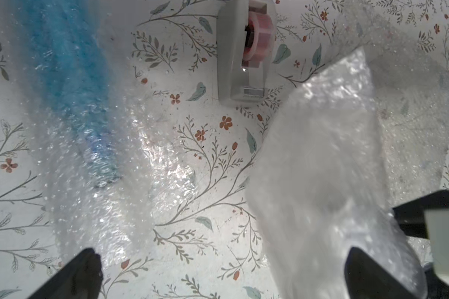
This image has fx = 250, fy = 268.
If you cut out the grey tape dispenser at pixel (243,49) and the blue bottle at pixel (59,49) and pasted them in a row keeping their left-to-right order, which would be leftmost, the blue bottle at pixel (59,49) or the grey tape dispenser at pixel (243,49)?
The blue bottle.

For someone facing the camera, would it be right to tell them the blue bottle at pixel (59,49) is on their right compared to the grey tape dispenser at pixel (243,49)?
Yes.

